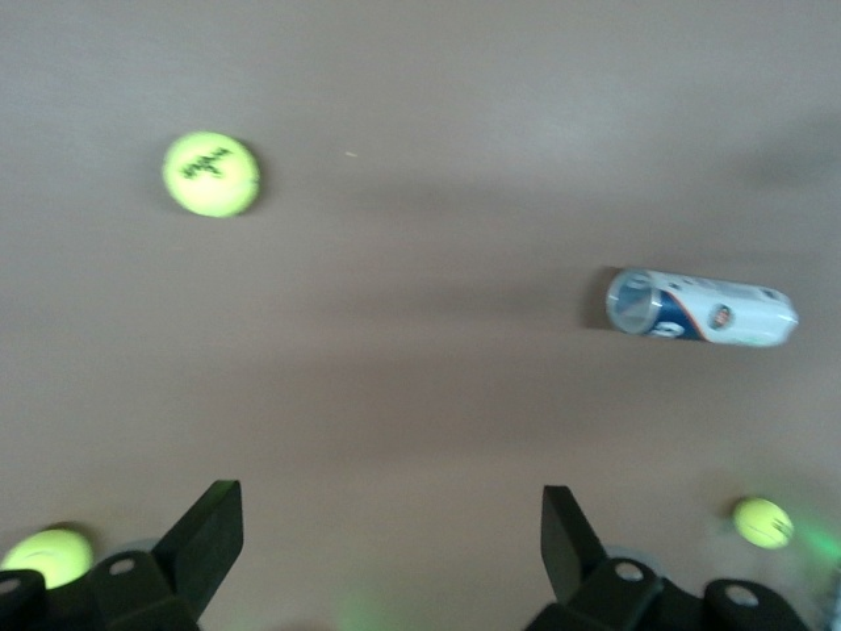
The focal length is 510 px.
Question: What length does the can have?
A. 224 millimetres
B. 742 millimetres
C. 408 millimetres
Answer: A

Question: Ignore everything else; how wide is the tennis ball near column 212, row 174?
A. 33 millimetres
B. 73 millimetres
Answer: B

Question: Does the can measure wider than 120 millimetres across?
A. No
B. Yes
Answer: A

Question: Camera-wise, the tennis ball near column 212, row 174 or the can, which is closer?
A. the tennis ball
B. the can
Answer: A

